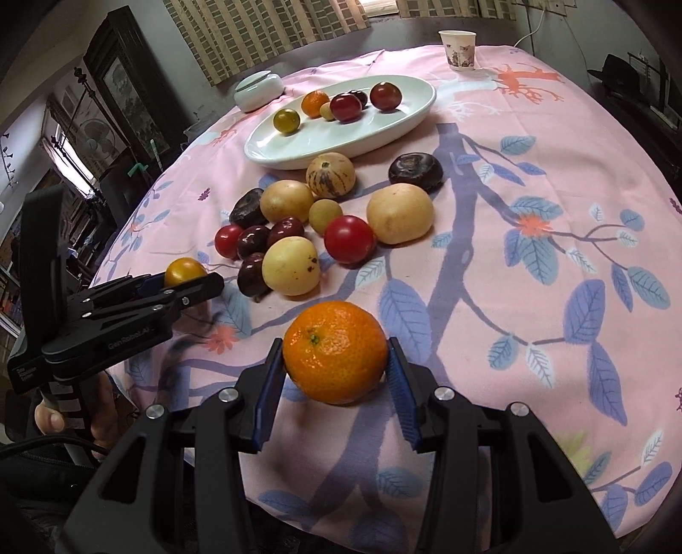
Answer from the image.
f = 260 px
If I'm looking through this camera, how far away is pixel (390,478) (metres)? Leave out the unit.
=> 0.08
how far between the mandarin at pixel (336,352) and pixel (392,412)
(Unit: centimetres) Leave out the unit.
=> 4
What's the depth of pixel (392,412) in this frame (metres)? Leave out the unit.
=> 0.10
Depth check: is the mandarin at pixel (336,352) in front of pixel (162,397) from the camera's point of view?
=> Yes
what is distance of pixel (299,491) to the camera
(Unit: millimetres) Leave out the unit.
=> 87
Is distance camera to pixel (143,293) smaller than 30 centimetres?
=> Yes
